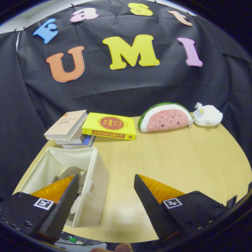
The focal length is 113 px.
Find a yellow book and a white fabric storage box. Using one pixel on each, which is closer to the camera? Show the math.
Yellow book: pixel (109, 126), depth ≈ 58.4 cm
White fabric storage box: pixel (96, 182), depth ≈ 26.5 cm
Depths: 26.5 < 58.4
Closer to the camera: white fabric storage box
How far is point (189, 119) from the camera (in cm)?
50.6
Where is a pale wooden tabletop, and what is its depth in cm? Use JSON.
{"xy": [183, 157], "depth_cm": 38.8}
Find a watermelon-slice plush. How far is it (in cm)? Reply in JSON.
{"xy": [165, 117], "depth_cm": 51.8}
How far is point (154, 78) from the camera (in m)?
0.684
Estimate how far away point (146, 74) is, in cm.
67.6
